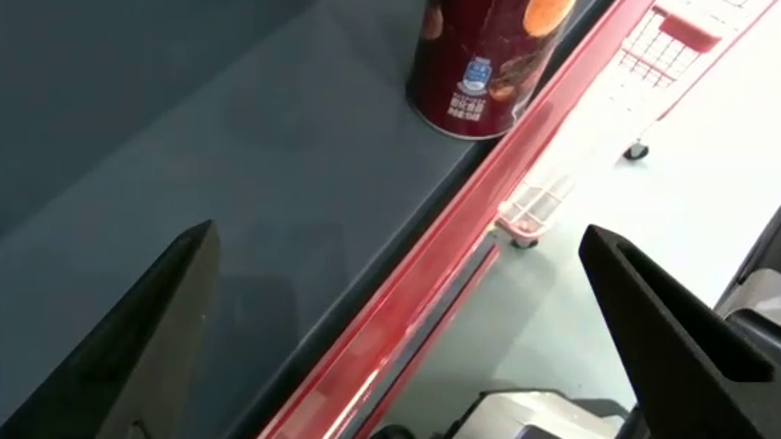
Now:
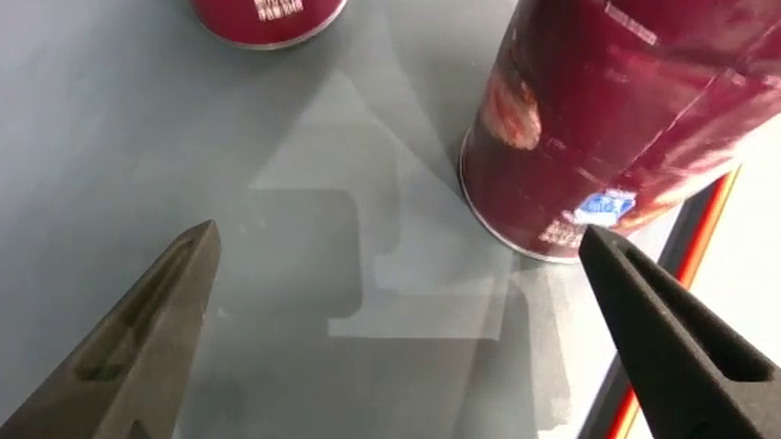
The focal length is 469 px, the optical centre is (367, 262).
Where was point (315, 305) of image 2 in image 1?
[327, 79]
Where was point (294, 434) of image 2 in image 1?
[306, 134]
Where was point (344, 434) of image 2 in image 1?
[335, 138]
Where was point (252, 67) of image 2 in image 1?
out of view
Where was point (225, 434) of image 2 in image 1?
[264, 130]
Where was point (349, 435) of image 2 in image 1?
[338, 139]
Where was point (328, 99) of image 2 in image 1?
out of view
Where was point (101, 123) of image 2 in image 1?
out of view
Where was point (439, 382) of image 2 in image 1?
[395, 123]
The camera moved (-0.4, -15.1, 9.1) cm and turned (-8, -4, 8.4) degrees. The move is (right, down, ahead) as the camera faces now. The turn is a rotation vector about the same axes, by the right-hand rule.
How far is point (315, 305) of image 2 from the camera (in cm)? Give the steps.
Match in image 1: (327, 79)
Lens distortion: small
Without the rotation = (327, 79) rotated by (8, 4, -8.4) degrees = (325, 6)
Disparity in y = 6 - 305 = -299 px
Pixels from centre = 6 - 262 = -256 px
Depth = (focal length * move down - pixels from centre * move ahead) / disparity = (469 * (-15.1) - (-256) * 9.1) / (-299) = (-7081.9 - (-2329.6)) / (-299) = -4752.3 / (-299) = 15.9 cm
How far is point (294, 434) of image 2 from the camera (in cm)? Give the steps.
Match in image 1: (306, 134)
Lens distortion: small
Without the rotation = (306, 134) rotated by (8, 4, -8.4) degrees = (313, 70)
Disparity in y = 70 - 434 = -364 px
Pixels from centre = 70 - 262 = -192 px
Depth = (focal length * move down - pixels from centre * move ahead) / disparity = (469 * (-15.1) - (-192) * 9.1) / (-364) = (-7081.9 - (-1747.2)) / (-364) = -5334.7 / (-364) = 14.7 cm
